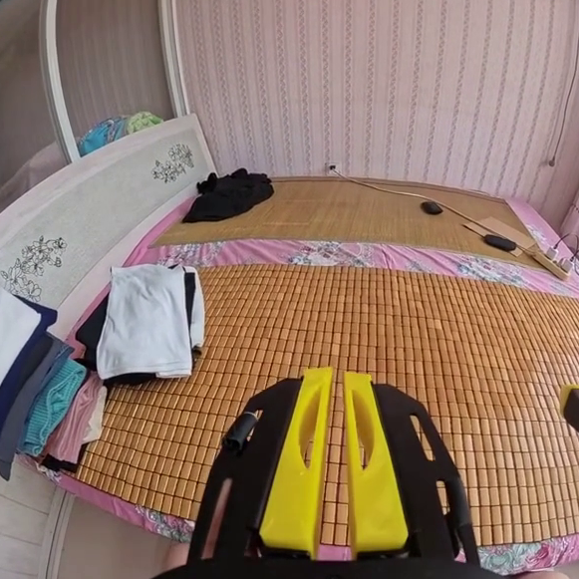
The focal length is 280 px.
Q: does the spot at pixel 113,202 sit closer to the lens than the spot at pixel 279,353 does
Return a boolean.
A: false
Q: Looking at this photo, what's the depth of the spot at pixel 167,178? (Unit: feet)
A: 5.5 feet
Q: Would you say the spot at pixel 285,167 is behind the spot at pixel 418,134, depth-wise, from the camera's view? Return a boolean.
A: true
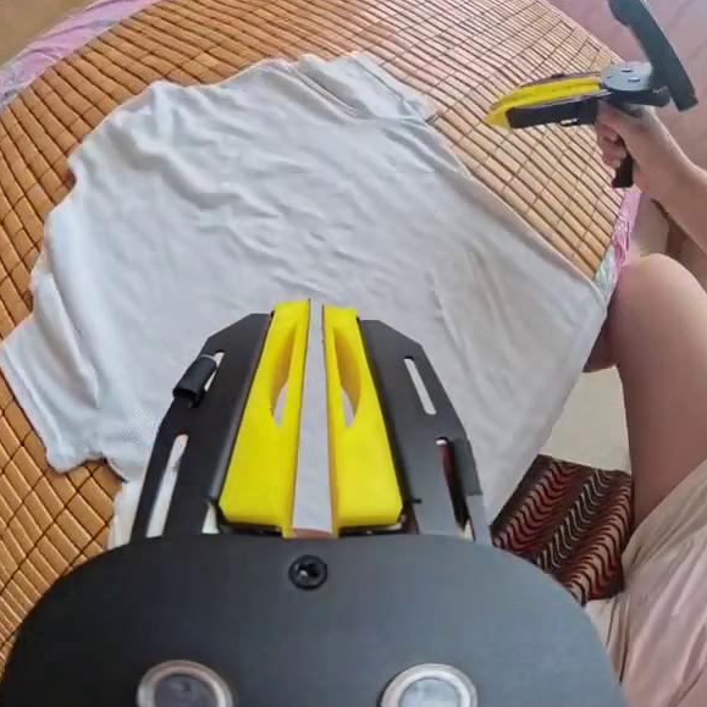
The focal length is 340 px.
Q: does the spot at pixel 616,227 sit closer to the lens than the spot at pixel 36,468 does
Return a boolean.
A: false
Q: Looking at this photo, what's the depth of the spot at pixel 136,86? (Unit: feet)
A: 1.1 feet
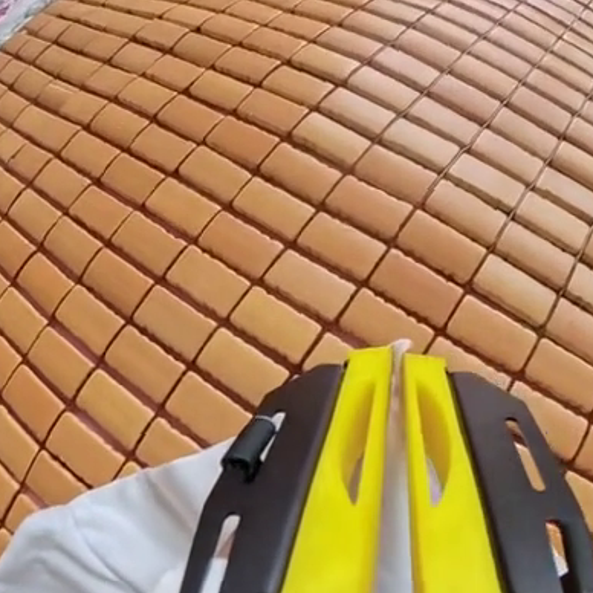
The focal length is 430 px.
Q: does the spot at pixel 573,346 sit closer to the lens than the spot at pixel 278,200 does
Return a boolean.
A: true
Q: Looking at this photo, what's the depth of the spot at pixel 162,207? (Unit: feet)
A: 0.8 feet
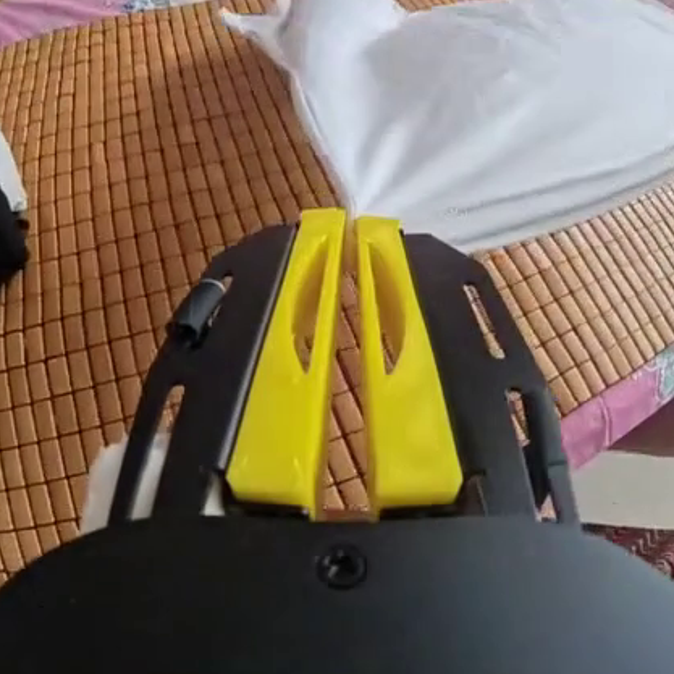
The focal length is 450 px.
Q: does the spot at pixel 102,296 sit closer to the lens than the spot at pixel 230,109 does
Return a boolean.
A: true
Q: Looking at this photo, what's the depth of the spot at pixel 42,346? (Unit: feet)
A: 1.5 feet
